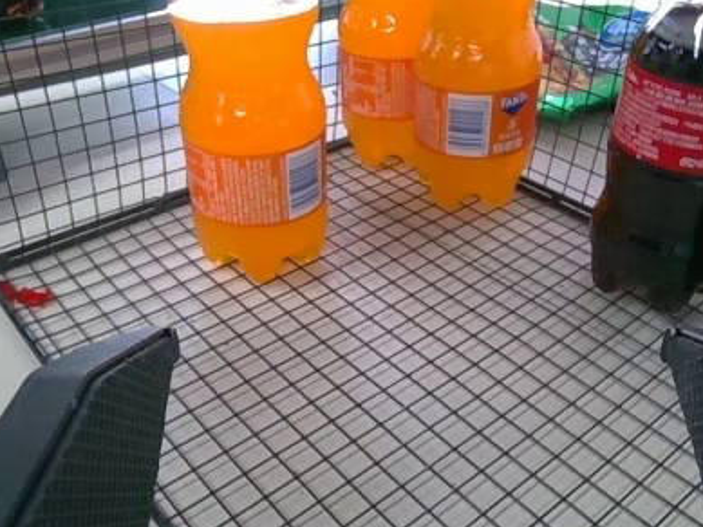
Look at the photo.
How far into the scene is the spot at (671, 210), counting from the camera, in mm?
278
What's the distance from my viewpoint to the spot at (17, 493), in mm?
59
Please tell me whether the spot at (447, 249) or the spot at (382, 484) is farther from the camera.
spot at (447, 249)
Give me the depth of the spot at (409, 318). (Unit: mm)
307
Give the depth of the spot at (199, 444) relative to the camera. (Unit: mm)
250
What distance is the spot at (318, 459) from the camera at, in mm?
244
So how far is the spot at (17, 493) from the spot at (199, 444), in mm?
197
